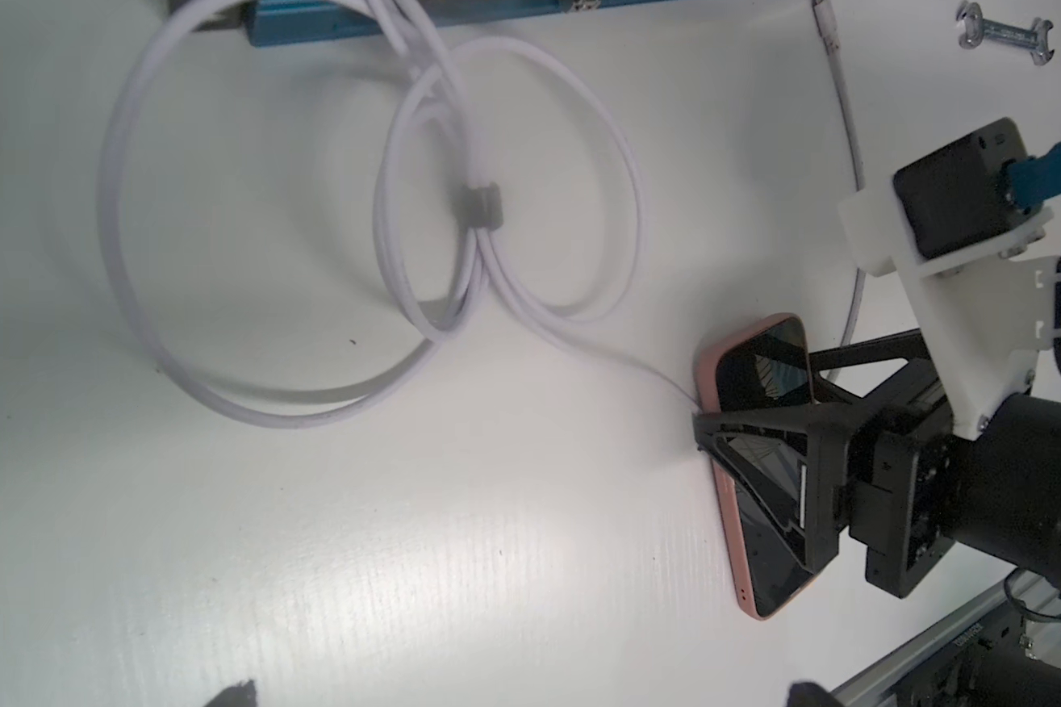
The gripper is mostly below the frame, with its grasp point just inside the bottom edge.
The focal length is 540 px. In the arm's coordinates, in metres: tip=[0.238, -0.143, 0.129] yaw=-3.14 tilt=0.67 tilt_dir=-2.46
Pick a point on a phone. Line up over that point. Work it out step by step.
Phone: at (764, 370)
Spot straight below the gripper: (350, 530)
Error right in the picture ≈ 0.209 m
Error up in the picture ≈ 0.052 m
Picture right, in the arm's axes = (cos(yaw), sin(yaw)) = (cos(-3.14), sin(-3.14)) = (-1.000, -0.002)
Picture up, in the arm's axes = (-sin(yaw), cos(yaw)) = (0.002, -1.000)
Move = error right · picture right + error up · picture up = 0.209 · (-1.000, -0.002) + 0.052 · (0.002, -1.000) = (-0.209, -0.052) m
Goal = tip + move = (0.238, -0.143) + (-0.209, -0.052) = (0.029, -0.195) m
Distance to move = √((-0.209)² + (-0.052)²) = 0.215 m
Lined up already (within 0.02 m)? 0.215 ≥ 0.02, so no
